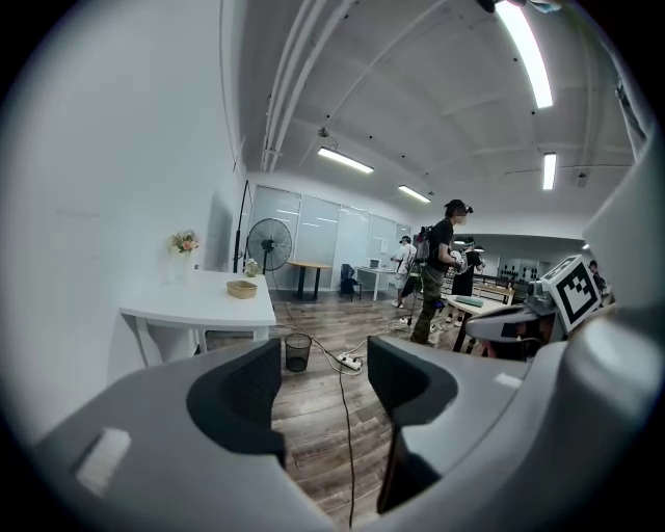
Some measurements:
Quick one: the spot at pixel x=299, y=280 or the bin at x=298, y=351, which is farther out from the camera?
the spot at pixel x=299, y=280
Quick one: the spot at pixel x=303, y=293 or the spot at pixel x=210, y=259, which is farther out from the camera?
the spot at pixel x=303, y=293
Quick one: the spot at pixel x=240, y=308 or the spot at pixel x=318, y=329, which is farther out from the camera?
the spot at pixel x=318, y=329
